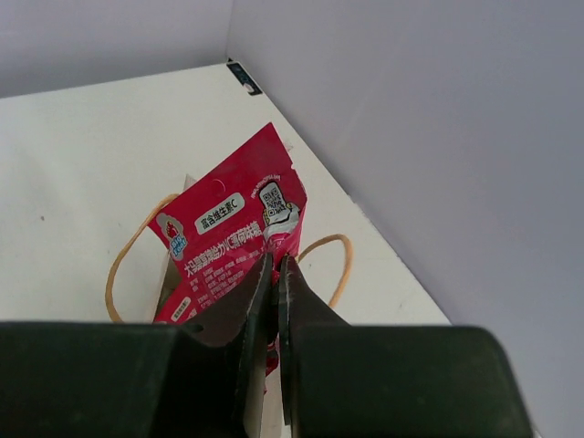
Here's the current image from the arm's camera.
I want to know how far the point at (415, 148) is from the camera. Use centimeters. 57.9 centimeters
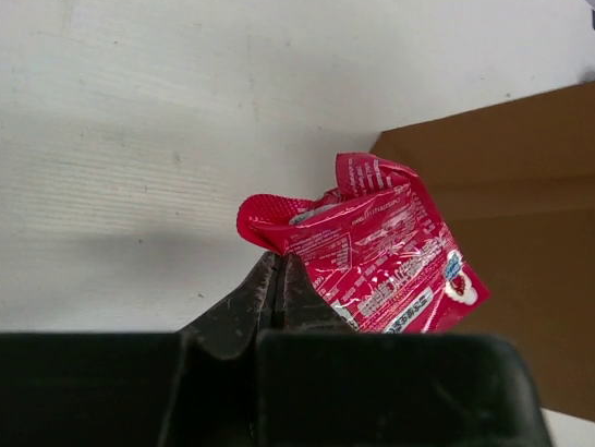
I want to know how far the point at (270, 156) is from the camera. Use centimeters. 28.7 centimeters
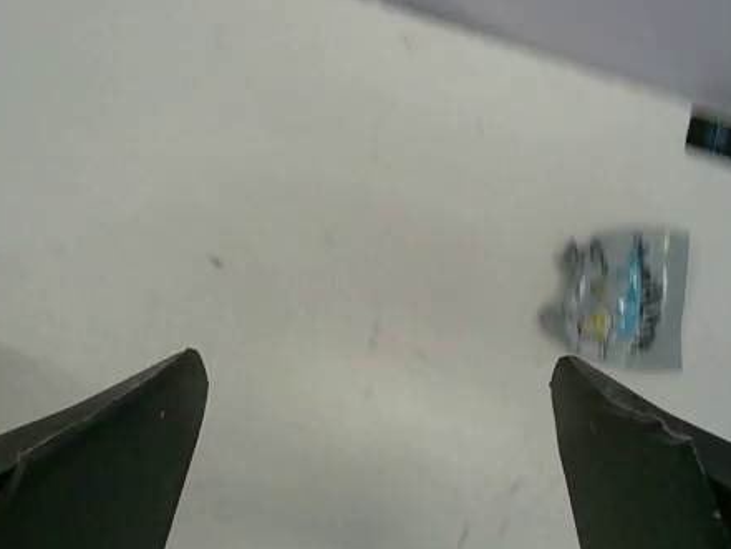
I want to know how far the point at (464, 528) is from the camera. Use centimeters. 38.0 centimeters
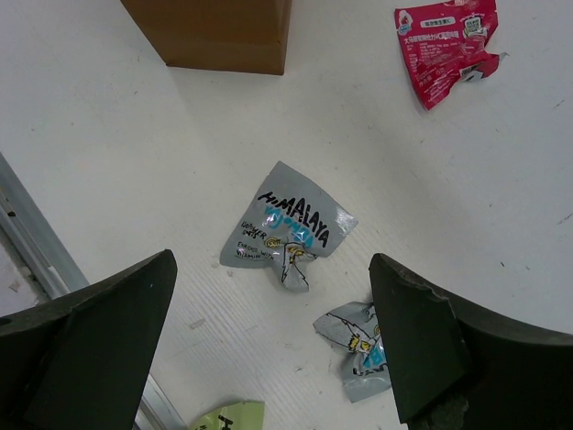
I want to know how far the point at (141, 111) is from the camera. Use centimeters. 33.3 centimeters
